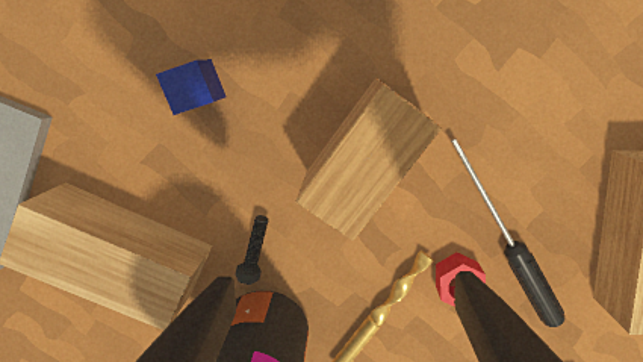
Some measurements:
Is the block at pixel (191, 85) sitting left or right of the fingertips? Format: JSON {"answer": "left"}
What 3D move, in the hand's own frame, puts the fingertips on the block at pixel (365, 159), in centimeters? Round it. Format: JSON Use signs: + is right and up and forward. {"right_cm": 1, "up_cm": 4, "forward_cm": 3}
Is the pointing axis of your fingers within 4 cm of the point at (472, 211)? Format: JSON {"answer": false}
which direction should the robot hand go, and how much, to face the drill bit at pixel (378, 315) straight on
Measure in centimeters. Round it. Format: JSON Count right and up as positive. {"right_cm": 2, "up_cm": -7}
